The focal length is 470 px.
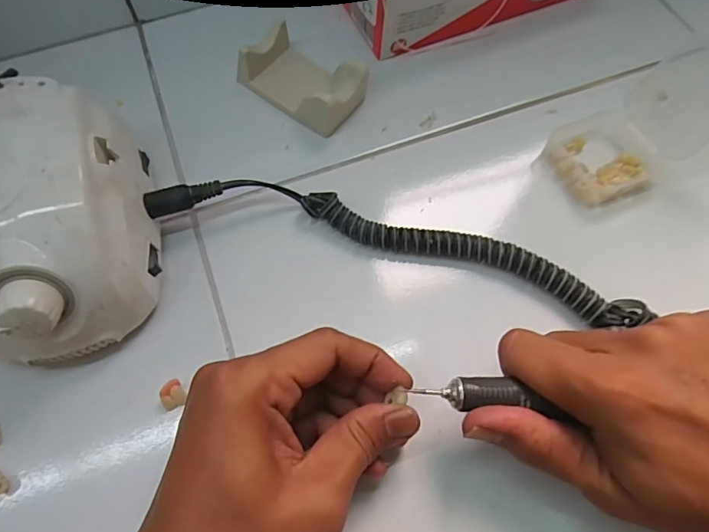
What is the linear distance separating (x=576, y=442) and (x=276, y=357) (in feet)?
0.439

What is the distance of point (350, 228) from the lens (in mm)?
289

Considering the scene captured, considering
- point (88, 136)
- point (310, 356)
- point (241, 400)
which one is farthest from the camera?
point (88, 136)

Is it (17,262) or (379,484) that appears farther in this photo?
(379,484)

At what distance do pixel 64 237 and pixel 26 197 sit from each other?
0.026 m

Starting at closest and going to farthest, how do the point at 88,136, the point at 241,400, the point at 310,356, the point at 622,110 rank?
the point at 241,400, the point at 310,356, the point at 88,136, the point at 622,110

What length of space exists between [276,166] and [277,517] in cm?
22.2

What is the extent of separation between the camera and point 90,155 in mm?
234

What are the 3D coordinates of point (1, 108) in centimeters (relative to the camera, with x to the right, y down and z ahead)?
(-18.5, -8.2, 22.9)

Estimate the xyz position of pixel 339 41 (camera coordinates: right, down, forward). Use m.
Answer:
(-0.013, -0.180, 0.375)

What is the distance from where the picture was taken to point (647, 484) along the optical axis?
189 millimetres

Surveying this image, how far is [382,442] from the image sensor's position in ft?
0.711

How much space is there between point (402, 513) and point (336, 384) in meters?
0.072

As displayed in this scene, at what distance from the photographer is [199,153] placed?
32.5cm

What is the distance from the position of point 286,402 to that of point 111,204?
140 mm

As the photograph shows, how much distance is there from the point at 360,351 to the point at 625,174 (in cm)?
22.1

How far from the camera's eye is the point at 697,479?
7.17 inches

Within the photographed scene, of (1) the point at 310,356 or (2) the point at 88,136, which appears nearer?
(1) the point at 310,356

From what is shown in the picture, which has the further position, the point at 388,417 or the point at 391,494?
the point at 391,494

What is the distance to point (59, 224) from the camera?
0.216 metres

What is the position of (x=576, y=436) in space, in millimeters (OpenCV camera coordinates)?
(95, 74, 210)

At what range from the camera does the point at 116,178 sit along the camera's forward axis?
0.246 metres

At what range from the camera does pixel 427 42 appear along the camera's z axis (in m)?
0.362
